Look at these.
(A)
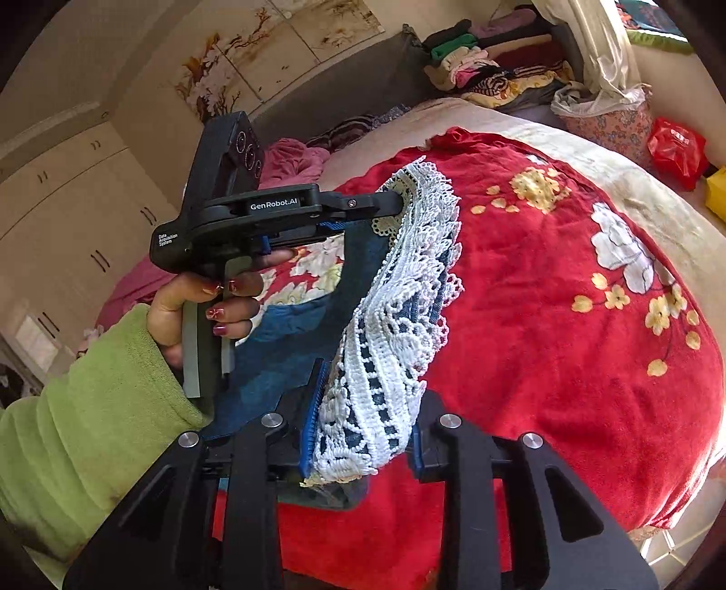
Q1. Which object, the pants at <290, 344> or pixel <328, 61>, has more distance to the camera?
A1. pixel <328, 61>

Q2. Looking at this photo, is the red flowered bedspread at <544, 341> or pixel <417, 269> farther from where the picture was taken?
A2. red flowered bedspread at <544, 341>

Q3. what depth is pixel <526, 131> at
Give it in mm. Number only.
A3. 433

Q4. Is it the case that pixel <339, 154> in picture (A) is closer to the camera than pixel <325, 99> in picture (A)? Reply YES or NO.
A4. YES

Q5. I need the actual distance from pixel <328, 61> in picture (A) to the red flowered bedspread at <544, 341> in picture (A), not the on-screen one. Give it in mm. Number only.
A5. 2436

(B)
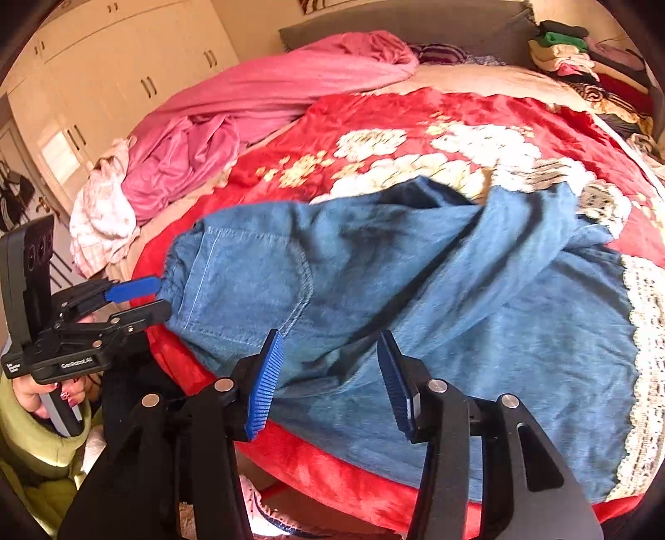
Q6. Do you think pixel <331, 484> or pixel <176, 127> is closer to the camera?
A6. pixel <331, 484>

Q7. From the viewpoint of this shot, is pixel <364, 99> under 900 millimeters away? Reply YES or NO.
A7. YES

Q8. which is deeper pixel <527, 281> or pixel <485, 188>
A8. pixel <485, 188>

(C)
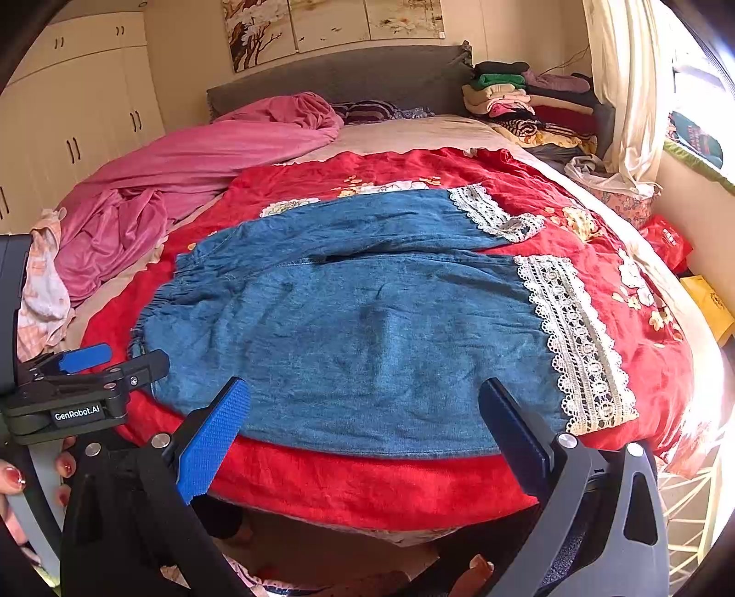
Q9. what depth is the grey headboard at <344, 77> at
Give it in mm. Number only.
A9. 1603

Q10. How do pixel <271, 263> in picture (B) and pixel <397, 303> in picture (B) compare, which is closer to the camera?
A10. pixel <397, 303> in picture (B)

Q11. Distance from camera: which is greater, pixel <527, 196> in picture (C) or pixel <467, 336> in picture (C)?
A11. pixel <527, 196> in picture (C)

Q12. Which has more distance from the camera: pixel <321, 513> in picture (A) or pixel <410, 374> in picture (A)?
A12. pixel <321, 513> in picture (A)

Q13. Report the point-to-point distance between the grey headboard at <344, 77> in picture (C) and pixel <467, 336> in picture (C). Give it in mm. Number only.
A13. 2199

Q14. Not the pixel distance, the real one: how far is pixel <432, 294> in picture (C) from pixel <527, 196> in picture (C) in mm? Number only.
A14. 318

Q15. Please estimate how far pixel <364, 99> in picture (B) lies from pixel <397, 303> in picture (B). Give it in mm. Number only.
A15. 636

